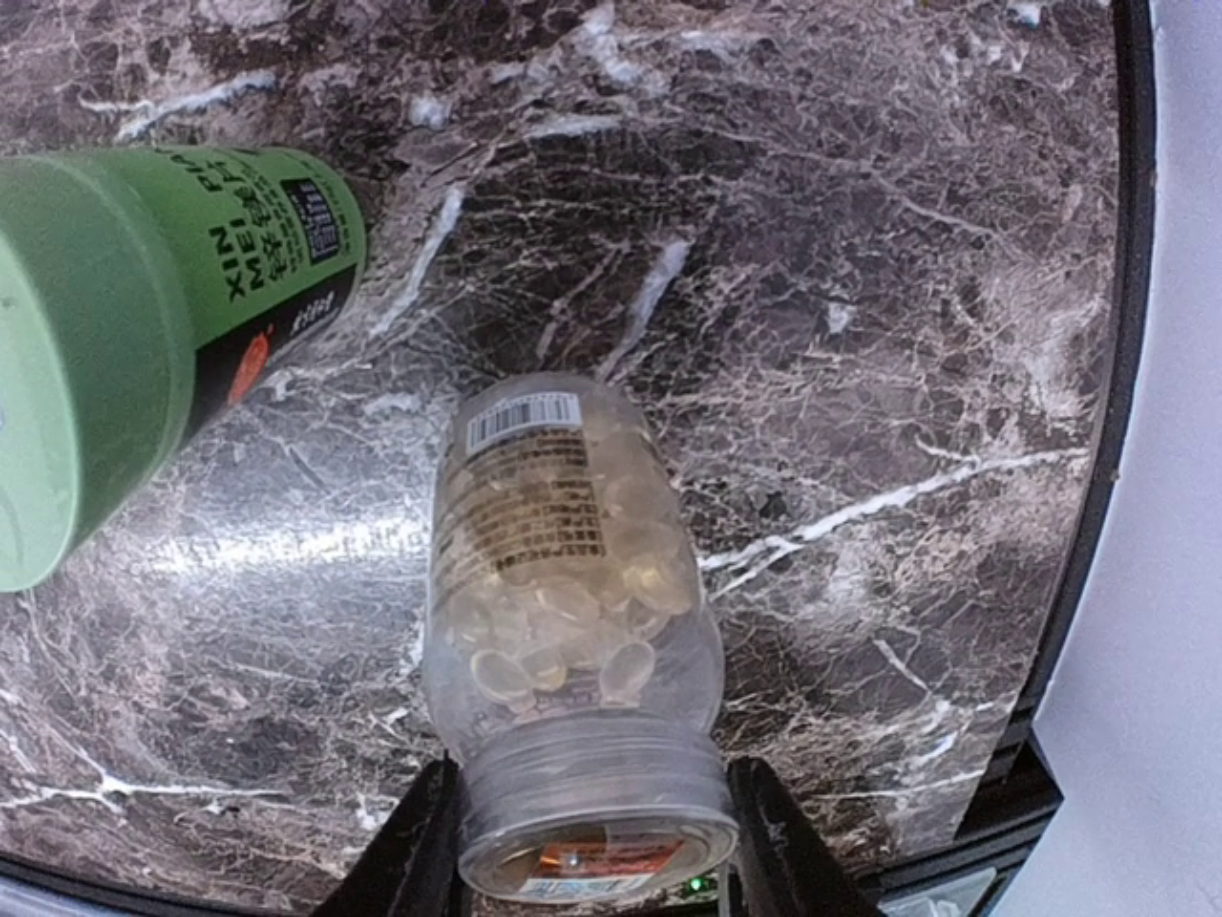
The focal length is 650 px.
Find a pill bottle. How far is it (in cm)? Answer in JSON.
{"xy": [575, 663], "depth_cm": 8.6}
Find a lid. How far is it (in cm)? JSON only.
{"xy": [96, 333], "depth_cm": 5.0}
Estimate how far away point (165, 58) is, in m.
0.116
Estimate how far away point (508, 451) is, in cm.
12.3
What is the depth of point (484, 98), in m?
0.130
